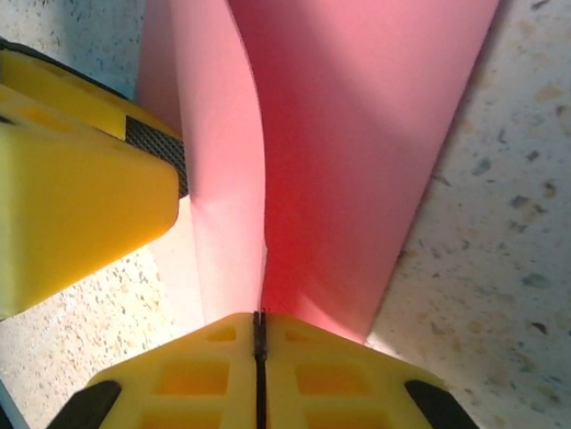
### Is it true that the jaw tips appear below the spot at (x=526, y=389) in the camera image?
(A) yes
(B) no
(B) no

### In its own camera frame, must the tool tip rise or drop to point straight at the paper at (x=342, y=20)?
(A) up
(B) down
(A) up

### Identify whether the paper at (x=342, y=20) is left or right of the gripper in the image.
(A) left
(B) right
(B) right

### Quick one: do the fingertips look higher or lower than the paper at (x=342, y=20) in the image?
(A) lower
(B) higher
(A) lower

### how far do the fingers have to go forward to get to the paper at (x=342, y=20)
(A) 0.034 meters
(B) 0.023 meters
(B) 0.023 meters

